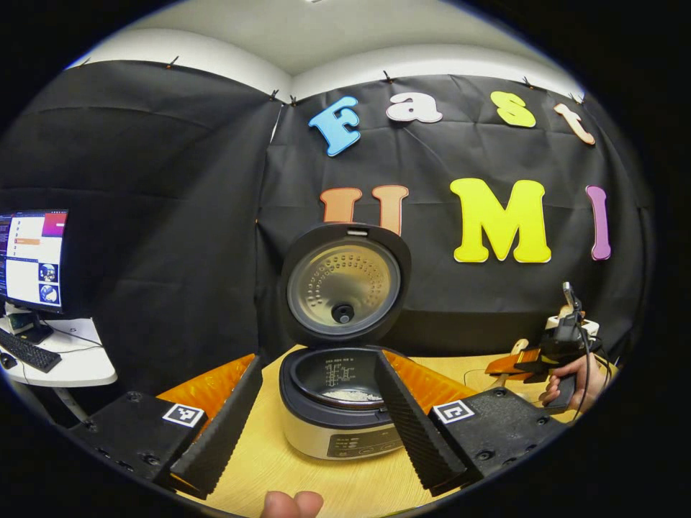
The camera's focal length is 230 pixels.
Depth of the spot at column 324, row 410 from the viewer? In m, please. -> 0.207 m
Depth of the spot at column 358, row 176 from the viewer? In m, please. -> 0.787 m
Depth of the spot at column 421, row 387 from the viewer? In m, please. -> 0.095 m
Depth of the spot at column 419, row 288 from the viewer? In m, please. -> 0.648 m
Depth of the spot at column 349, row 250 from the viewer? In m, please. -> 0.347 m
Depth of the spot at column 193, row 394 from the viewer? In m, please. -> 0.073 m
